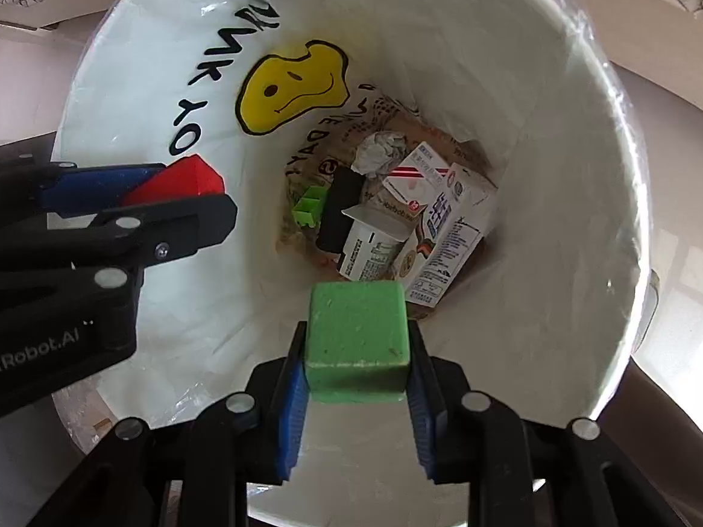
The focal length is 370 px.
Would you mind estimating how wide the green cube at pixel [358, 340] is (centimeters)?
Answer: 2.8 cm, roughly.
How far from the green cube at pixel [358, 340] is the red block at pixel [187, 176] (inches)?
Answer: They're about 3.2 in apart.
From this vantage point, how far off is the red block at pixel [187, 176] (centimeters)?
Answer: It's 12.1 cm away.
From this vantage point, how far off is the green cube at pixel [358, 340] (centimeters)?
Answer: Roughly 9.8 cm.
